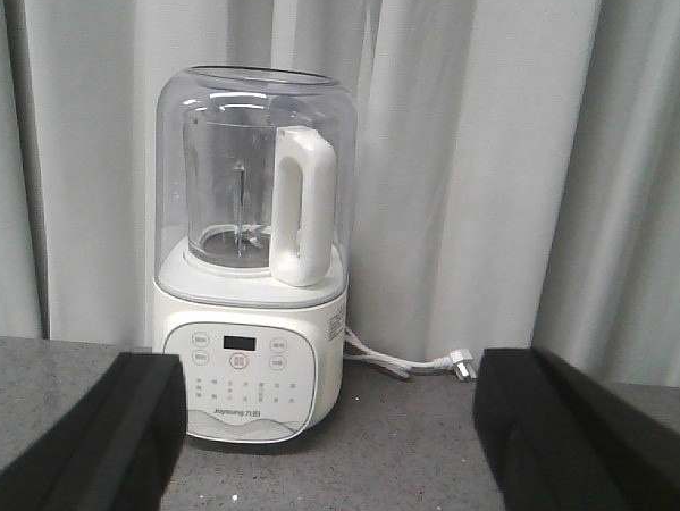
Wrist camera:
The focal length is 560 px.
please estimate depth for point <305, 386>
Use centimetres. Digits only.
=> 54.6
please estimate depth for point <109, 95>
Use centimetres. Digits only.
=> 65.2
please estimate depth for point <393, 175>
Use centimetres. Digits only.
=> 67.2
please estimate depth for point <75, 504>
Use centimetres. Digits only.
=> 6.7
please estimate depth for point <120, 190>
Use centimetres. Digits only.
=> 69.3
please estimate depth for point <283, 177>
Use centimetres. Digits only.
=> 53.2
